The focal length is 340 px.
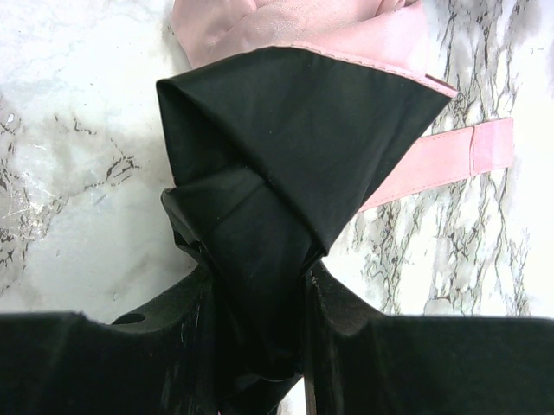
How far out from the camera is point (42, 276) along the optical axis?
0.439 feet

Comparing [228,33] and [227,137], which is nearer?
[227,137]

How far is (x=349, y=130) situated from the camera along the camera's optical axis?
0.300 ft

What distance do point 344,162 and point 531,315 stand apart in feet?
0.839

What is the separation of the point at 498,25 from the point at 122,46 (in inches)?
7.72

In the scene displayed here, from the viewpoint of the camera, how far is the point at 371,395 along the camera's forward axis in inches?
1.16

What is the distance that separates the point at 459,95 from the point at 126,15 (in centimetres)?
17.0

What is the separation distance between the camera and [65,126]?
0.416 ft

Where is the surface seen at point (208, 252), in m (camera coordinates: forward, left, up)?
(0.088, 0.018, -0.011)

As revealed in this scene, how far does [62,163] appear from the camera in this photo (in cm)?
12.9

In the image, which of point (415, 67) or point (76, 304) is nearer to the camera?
point (415, 67)

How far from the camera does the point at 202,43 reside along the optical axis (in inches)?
4.73

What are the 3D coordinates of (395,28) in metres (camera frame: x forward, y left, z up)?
(0.095, -0.032, 0.051)

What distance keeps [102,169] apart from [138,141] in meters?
0.018

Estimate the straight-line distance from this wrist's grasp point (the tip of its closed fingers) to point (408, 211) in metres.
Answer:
0.092

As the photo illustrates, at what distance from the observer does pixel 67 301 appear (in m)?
0.139

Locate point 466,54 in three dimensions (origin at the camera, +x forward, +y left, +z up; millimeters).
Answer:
(184, -102, 85)

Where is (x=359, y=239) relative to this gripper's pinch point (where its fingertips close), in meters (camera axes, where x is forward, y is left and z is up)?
(0.035, -0.049, 0.003)

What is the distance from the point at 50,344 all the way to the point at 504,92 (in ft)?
0.797

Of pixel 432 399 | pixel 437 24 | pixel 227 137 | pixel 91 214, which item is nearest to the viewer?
pixel 432 399

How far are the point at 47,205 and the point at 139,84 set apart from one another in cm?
5.9

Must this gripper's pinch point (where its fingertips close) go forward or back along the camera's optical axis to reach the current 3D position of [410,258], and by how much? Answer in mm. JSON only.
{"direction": "forward", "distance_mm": 51}

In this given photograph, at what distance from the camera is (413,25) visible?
0.320 ft

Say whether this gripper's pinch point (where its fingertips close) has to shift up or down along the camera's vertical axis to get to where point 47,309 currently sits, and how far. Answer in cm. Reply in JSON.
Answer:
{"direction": "down", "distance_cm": 2.1}

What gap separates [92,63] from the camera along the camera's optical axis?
0.412 ft

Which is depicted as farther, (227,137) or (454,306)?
(454,306)

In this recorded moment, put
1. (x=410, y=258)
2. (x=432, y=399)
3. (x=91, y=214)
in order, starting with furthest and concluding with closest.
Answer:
(x=410, y=258)
(x=91, y=214)
(x=432, y=399)
